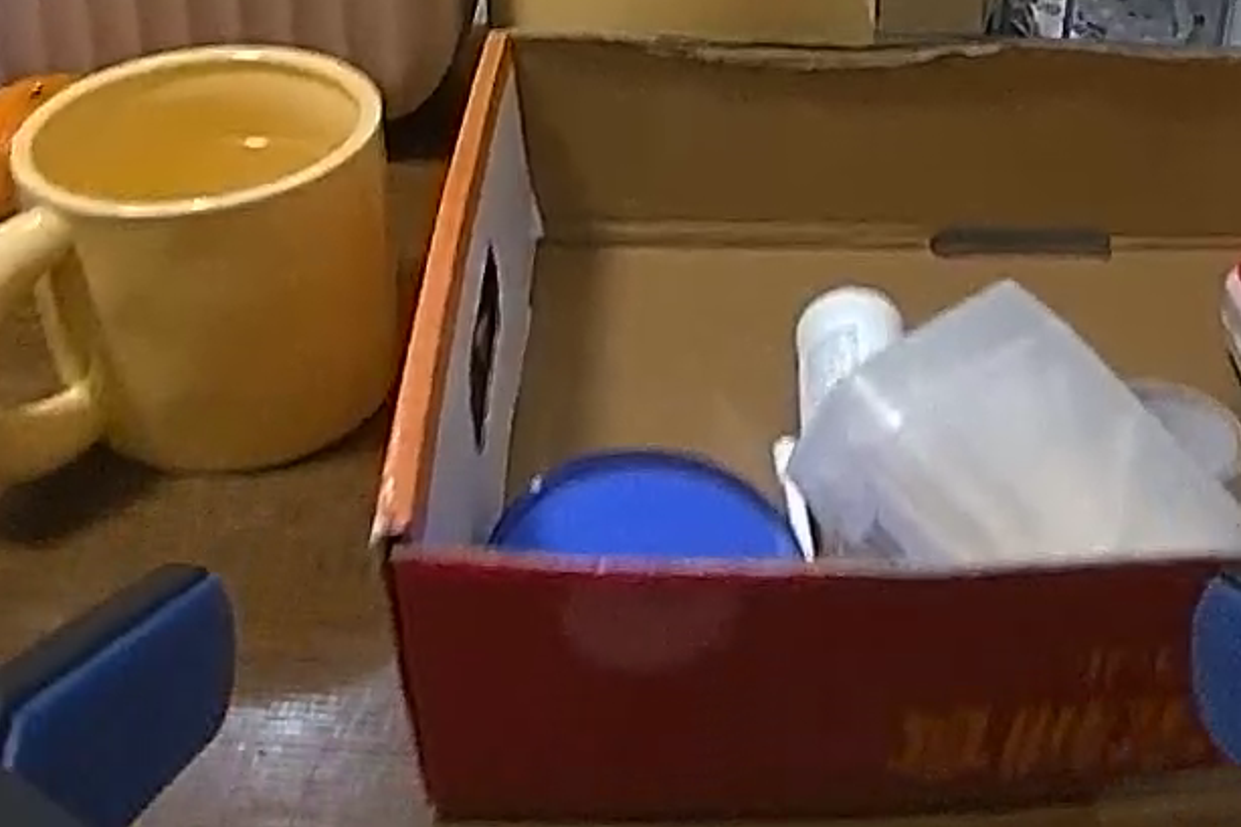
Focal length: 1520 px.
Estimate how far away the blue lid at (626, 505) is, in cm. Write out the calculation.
Actual size ~ 5.5 cm
Edges: (512, 501), (778, 512)
Size in pixels = sqrt((778 - 512)**2 + (512 - 501)**2) = 266 px
Distance = focal length * actual size / size in pixels = 1520 * 5.5 / 266 = 31.4 cm
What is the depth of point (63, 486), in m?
0.35
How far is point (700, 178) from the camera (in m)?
0.46
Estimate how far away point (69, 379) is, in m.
0.36
